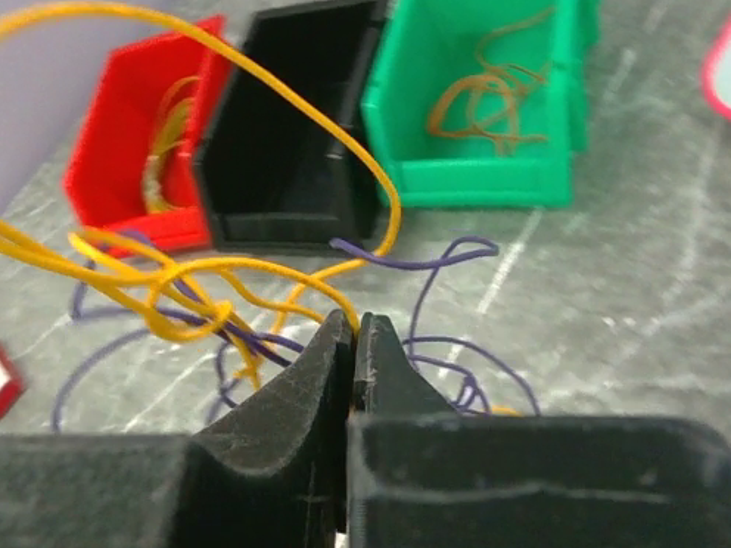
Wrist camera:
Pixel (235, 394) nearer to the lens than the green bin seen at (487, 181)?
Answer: no
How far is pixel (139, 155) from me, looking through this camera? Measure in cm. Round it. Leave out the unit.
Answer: 55
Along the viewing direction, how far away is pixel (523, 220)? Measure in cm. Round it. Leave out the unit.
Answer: 40
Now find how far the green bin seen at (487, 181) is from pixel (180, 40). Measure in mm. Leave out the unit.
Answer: 301
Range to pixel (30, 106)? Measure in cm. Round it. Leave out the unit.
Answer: 65
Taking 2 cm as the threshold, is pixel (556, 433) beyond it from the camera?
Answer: yes
